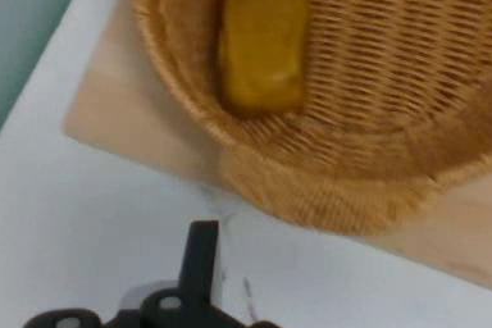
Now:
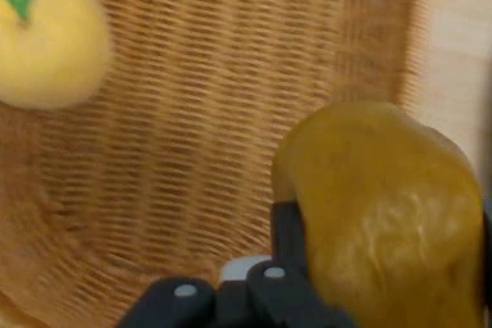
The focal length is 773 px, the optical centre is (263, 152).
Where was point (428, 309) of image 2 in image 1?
out of view
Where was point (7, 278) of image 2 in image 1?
[220, 115]
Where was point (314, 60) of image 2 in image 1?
out of view
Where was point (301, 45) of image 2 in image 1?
out of view
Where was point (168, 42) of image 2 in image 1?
out of view
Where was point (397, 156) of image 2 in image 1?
out of view
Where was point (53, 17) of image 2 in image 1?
out of view
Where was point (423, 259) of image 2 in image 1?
out of view
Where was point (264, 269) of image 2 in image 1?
on the gripper
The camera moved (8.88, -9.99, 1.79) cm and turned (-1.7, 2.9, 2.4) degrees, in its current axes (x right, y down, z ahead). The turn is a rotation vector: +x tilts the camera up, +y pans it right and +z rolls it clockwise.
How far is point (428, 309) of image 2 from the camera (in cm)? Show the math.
In image 1: out of view, so can't triangulate
Depth ≈ 16.4 cm
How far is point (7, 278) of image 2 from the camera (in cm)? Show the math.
In image 1: (220, 115)
Lens distortion: small
Without the rotation = (220, 115) rotated by (1.7, -2.9, -2.4) degrees = (178, 94)
Disparity in y = 94 − 278 = -184 px
Pixels from centre = 94 − 152 = -58 px
Depth = (focal length × move down − pixels from centre × move ahead) ÷ disparity = (773 × (-9.99) − (-58) × 1.79) ÷ (-184) = (-7722.27 − (-103.82)) ÷ (-184) = -7618.45 ÷ (-184) = 41.4 cm
